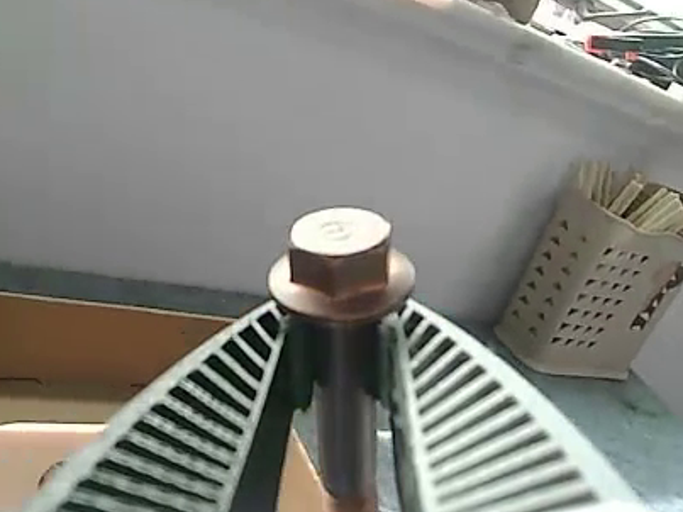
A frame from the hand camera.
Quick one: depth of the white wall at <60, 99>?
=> around 17.9in
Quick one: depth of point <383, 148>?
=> around 22.6in
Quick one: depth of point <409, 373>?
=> around 4.1in
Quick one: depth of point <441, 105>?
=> around 22.6in
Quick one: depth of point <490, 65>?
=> around 22.4in
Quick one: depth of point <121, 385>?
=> around 16.9in
